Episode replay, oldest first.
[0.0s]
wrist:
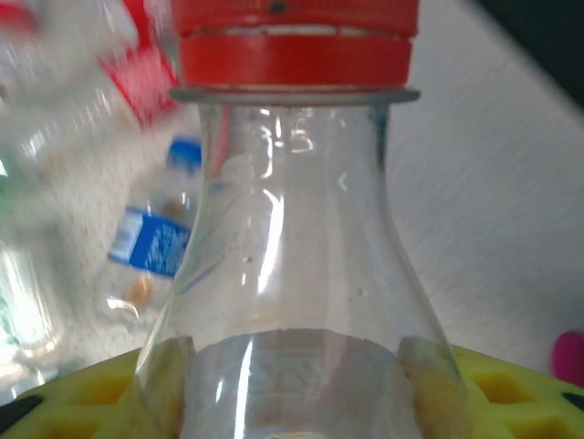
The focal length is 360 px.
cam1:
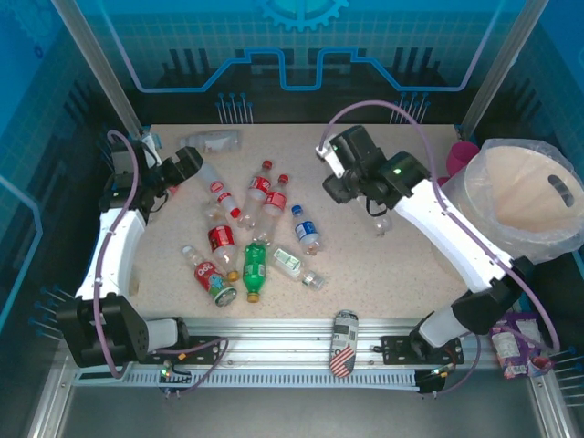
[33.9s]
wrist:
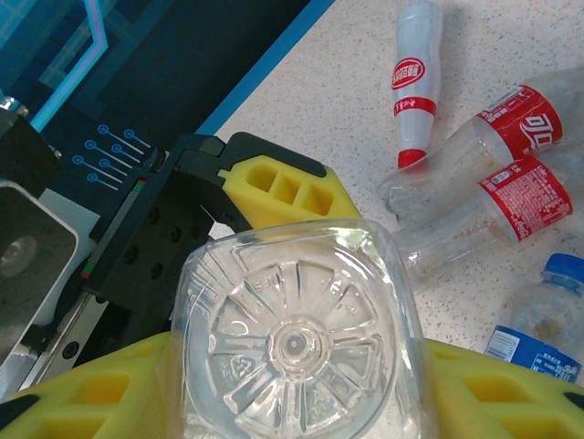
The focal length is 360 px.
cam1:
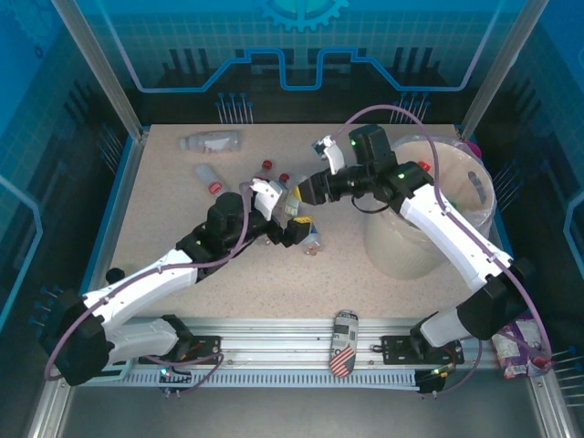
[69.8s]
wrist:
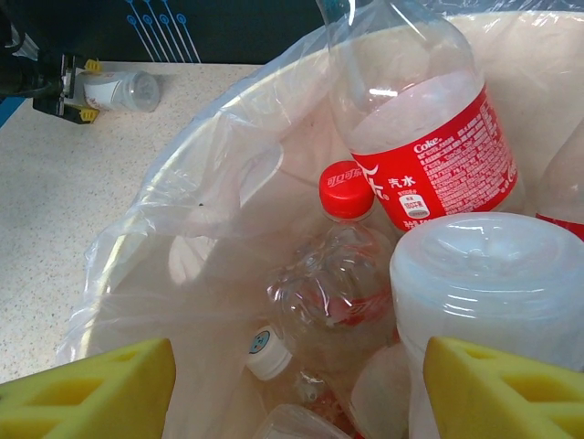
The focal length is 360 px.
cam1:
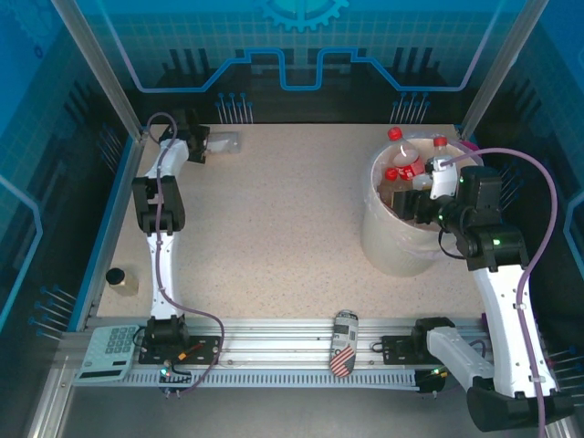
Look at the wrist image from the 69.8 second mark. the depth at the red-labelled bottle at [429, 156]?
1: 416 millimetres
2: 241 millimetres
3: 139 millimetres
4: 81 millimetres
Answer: 3: 139 millimetres
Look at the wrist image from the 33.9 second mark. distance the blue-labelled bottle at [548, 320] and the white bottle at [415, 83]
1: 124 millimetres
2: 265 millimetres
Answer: 2: 265 millimetres
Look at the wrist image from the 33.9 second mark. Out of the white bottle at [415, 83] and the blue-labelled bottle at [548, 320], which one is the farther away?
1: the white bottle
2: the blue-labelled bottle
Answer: 1: the white bottle
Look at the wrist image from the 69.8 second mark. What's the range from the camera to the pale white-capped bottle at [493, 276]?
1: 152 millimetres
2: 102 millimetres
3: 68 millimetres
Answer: 2: 102 millimetres
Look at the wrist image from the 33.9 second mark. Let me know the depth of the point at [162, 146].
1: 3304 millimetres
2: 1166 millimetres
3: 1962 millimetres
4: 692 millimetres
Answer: 4: 692 millimetres
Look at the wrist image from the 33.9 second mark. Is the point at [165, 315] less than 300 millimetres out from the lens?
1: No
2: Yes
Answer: 2: Yes
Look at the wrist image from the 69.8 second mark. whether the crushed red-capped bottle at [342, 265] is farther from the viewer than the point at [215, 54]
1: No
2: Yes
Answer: 1: No
